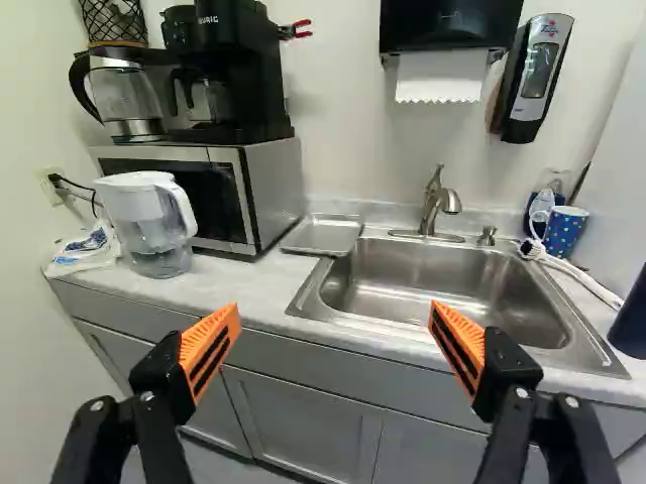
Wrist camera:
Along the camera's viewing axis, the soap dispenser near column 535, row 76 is 59.1 cm out.
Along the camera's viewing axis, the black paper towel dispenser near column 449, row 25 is 50.3 cm out.
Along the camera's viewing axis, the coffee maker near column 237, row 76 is 62.6 cm out.
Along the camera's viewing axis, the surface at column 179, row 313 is 57.6 cm out.
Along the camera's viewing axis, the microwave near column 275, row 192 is 74.1 cm out.
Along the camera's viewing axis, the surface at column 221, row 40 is 52.6 cm out.
